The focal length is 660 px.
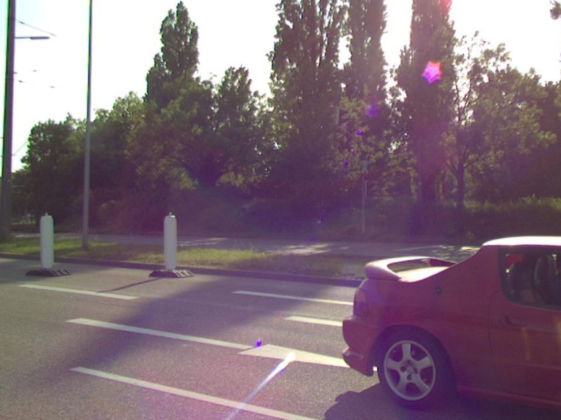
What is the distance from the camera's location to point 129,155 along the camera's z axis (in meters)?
55.5

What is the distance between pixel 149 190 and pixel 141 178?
54.0 inches

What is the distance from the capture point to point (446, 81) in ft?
109

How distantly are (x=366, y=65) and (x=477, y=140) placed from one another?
32.2m

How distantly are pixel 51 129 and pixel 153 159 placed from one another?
3239 cm

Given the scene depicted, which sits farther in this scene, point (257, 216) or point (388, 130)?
point (257, 216)

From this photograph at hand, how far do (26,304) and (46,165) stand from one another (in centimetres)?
5555

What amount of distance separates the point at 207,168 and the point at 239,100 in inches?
214

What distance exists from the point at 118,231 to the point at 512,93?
27878mm

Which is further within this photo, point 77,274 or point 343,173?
point 343,173

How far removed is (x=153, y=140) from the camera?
46.0 m

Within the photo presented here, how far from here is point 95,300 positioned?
1083cm

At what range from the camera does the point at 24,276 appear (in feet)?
48.8

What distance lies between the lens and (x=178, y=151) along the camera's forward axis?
147ft

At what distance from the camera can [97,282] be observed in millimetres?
13377

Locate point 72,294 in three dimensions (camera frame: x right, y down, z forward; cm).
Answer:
(-347, 138, 1137)

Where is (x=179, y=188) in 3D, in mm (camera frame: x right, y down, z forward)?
(-7719, -1597, 51234)

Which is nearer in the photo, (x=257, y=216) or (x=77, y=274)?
(x=77, y=274)

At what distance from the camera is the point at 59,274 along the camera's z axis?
15094 mm

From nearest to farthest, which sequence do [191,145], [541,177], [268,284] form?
[268,284]
[191,145]
[541,177]

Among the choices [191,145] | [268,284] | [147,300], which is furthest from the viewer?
[191,145]

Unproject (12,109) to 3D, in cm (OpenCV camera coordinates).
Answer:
(-905, -334, 2291)

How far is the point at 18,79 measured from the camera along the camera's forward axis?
22.7 m
